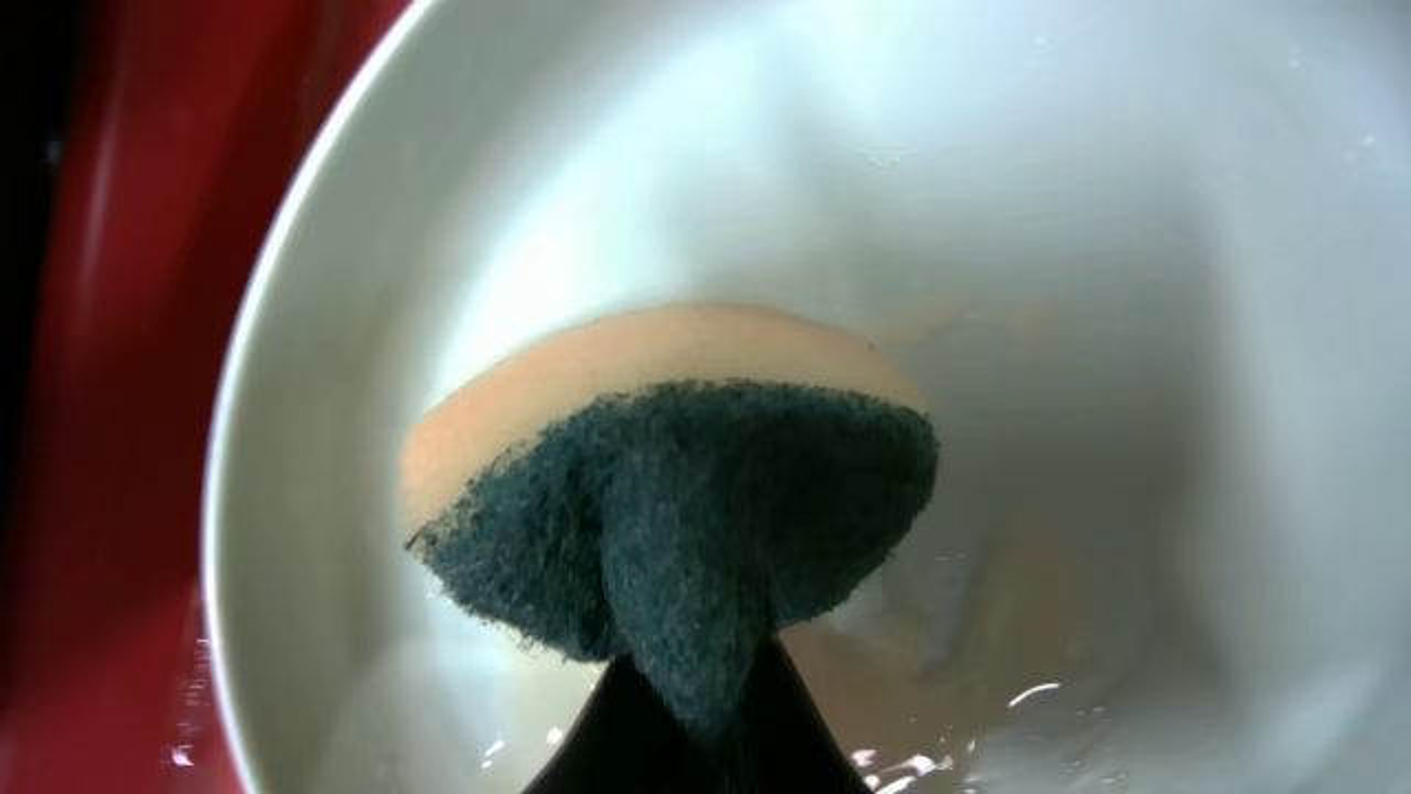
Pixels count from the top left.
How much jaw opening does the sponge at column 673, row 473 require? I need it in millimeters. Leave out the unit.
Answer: 50
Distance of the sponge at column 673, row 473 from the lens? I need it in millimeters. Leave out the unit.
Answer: 78
